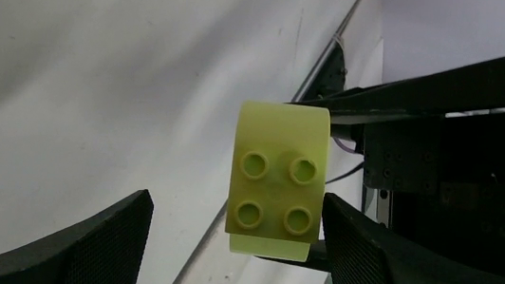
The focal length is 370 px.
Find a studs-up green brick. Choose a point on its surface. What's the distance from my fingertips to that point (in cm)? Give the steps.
Where the fingertips would meet: pixel (234, 197), depth ≈ 14.9 cm
Studs-up green brick: pixel (281, 148), depth ≈ 12.6 cm
Forward = object depth − fingertip depth = 12.6 − 14.9 = -2.3 cm
Right of the fingertips ≈ 1.7 cm
Down from the fingertips ≈ -1.9 cm
Straight-line distance = √(forward² + right² + down²) = √((-2.3)² + 1.7² + (-1.9)²) = 3.4 cm
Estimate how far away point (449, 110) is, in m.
0.16
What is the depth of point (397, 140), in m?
0.20
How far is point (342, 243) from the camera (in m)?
0.11
